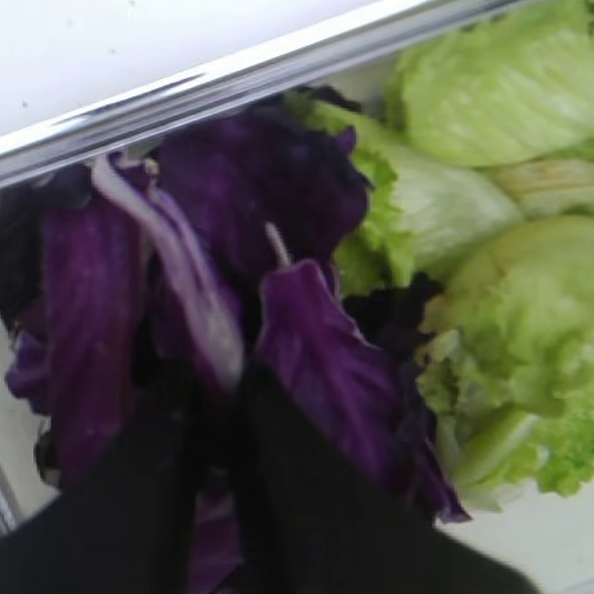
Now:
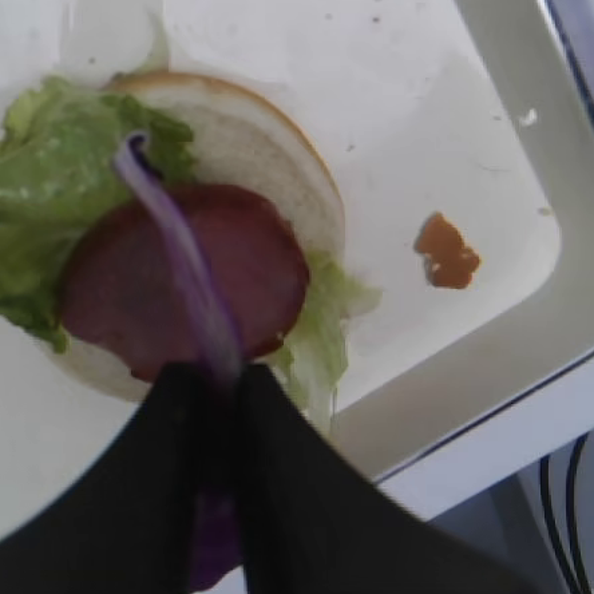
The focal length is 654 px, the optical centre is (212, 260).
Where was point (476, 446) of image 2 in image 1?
out of view
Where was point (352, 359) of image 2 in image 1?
out of view
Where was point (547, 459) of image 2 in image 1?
out of view
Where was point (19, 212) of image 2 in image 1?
out of view
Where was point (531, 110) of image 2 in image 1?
out of view
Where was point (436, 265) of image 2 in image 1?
out of view
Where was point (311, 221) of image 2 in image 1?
out of view
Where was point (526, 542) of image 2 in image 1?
out of view
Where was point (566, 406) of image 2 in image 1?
out of view
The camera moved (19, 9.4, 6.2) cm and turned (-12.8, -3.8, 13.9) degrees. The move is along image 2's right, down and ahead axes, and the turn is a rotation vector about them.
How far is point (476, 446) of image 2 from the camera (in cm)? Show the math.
Match in image 1: out of view, so can't triangulate
Depth ≈ 23.9 cm
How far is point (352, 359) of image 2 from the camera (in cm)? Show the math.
Match in image 1: out of view, so can't triangulate
Depth ≈ 21.1 cm
